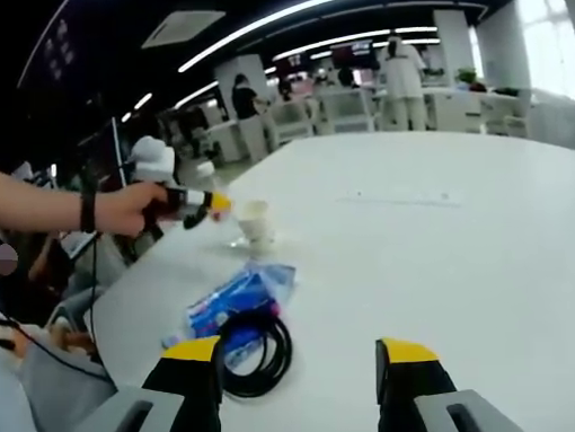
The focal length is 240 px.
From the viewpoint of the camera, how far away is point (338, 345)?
242 mm

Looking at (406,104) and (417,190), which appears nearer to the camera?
(417,190)

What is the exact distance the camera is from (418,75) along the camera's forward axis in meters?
1.965

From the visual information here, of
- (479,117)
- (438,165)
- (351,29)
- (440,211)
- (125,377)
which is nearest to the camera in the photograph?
(125,377)

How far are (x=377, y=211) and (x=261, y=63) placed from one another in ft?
18.207

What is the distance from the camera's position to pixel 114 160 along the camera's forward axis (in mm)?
542

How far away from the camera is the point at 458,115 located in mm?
2174

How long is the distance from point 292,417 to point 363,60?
3434 millimetres

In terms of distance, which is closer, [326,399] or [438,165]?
[326,399]

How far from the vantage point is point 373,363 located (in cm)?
20.8

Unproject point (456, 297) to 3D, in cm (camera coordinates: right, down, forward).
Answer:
(21.4, 10.1, 23.6)

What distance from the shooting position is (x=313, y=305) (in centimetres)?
30.6

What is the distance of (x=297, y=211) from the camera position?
1.769ft

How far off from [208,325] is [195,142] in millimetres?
4557

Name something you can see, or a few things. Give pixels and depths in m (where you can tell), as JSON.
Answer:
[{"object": "coiled black cable", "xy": [255, 352]}, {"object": "blue packet", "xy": [227, 301], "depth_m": 0.316}, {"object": "bottle", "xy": [253, 223], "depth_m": 0.400}]

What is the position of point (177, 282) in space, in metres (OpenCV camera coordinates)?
(-0.223, 0.132, 0.434)

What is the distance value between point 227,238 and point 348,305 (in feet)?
1.076

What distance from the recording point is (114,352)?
11.79 inches
